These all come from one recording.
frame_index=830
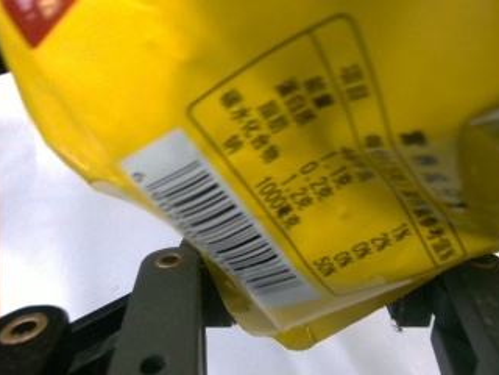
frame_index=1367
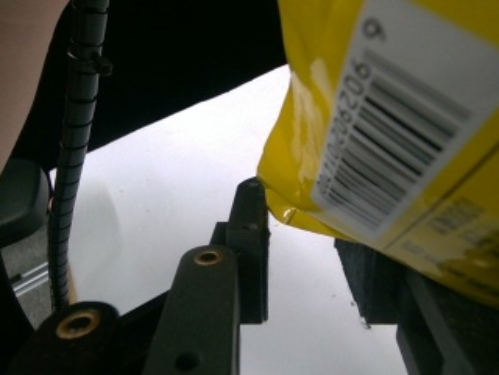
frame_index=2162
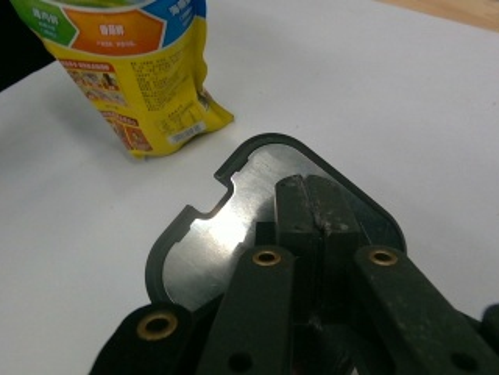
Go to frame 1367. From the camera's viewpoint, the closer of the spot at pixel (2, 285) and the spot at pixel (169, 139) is the spot at pixel (2, 285).
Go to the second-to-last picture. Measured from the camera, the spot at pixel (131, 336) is 2.6 inches away.
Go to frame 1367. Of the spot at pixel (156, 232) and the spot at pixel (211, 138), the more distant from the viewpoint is the spot at pixel (211, 138).
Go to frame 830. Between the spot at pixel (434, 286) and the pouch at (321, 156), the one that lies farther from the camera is the spot at pixel (434, 286).
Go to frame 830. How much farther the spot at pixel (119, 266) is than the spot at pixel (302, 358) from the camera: 1.6 inches.
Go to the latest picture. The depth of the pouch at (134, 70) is 9.3 inches.
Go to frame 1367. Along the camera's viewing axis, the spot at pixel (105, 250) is 11.3 inches out.
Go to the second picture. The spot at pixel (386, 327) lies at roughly 7.5 inches from the camera.
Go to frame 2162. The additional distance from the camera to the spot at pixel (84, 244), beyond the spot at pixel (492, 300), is 4.1 inches.
